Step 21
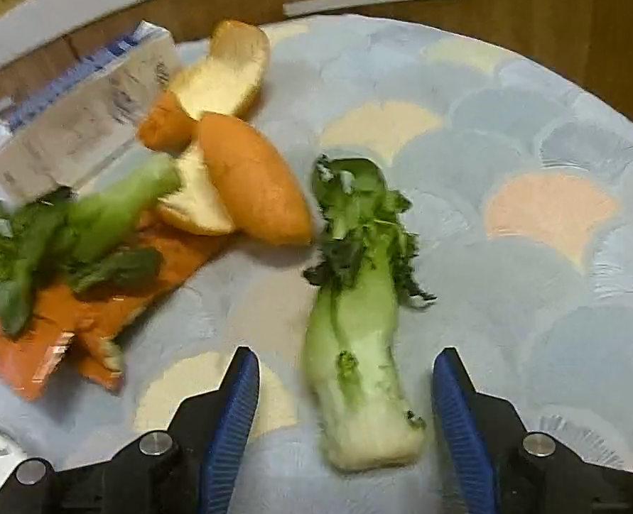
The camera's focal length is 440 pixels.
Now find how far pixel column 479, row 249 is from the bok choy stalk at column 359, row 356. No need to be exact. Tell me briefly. Around 67 millimetres, point to point.
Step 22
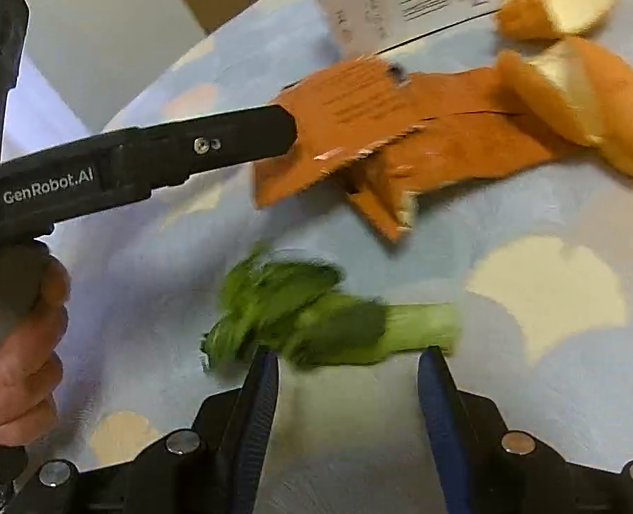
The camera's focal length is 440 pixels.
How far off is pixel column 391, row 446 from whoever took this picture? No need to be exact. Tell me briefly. 132 millimetres or so.
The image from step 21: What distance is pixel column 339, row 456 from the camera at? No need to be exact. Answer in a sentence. It's roughly 107 millimetres from the lens.
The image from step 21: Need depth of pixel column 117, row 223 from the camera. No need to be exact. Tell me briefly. 150 millimetres, roughly.
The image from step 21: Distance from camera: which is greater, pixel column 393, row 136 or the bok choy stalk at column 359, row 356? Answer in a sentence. That's pixel column 393, row 136.
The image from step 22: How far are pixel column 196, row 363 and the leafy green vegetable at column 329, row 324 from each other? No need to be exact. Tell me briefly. 69 millimetres
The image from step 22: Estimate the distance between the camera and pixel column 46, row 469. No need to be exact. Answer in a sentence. Pixel column 46, row 469 sits about 68 millimetres away.
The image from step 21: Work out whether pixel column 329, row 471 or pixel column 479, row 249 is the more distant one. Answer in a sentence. My answer is pixel column 479, row 249.
